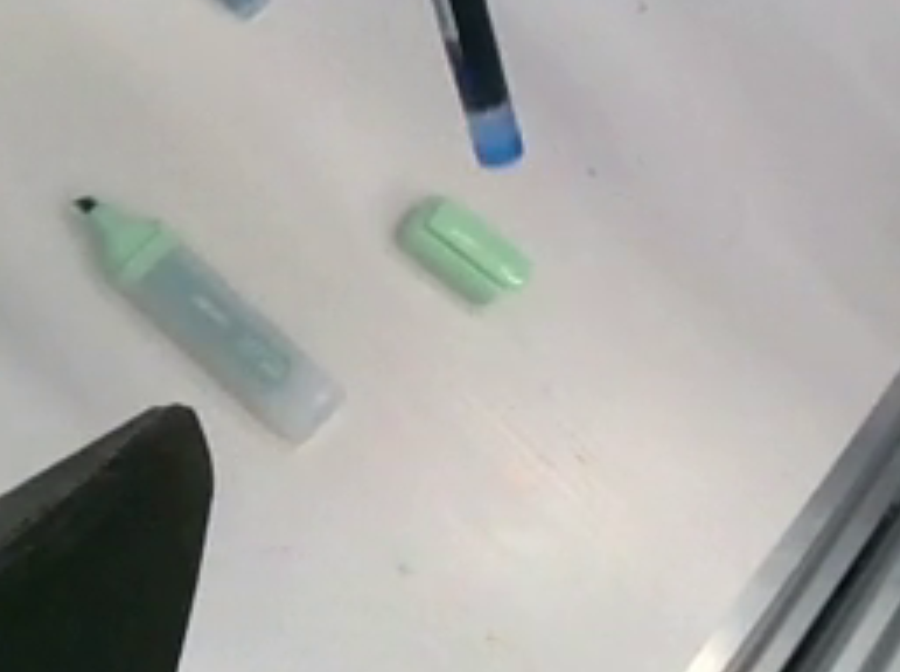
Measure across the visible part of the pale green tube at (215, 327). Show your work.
True size ≈ 10.4 cm
Endpoints: (75, 200), (321, 424)
Size in pixels = √((321 - 75)² + (424 - 200)²) = 333 px
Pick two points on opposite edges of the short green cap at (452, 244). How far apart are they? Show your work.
True size ≈ 4.8 cm
Endpoints: (407, 208), (514, 293)
Size in pixels = √((514 - 407)² + (293 - 208)²) = 137 px
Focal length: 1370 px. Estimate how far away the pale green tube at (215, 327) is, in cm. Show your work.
Depth = focal length · true size / size in pixels = 1370 · 10.4 / 333 = 42.8 cm
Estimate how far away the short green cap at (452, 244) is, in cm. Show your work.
Depth = focal length · true size / size in pixels = 1370 · 4.8 / 137 = 48.0 cm
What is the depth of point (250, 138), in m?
0.468
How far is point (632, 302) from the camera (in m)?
0.522
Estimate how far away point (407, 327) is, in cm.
47.1
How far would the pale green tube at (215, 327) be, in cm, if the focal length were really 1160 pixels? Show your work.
Depth = focal length · true size / size in pixels = 1160 · 10.4 / 333 = 36.2 cm
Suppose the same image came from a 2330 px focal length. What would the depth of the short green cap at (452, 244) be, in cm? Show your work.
Depth = focal length · true size / size in pixels = 2330 · 4.8 / 137 = 81.6 cm
